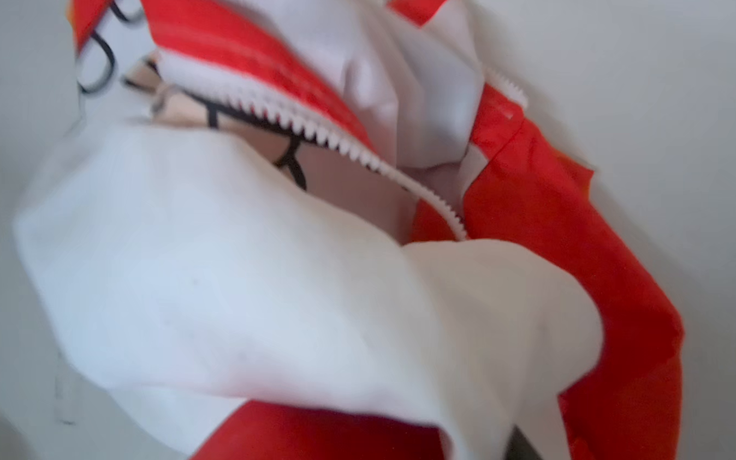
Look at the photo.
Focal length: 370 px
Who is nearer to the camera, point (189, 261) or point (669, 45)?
point (189, 261)
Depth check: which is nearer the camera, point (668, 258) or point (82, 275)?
point (82, 275)
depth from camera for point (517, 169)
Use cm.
approximately 19.8 centimetres
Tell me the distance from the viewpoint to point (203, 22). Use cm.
approximately 10.5 centimetres
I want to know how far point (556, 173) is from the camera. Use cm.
approximately 19.3 centimetres
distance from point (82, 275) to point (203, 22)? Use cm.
approximately 6.9 centimetres
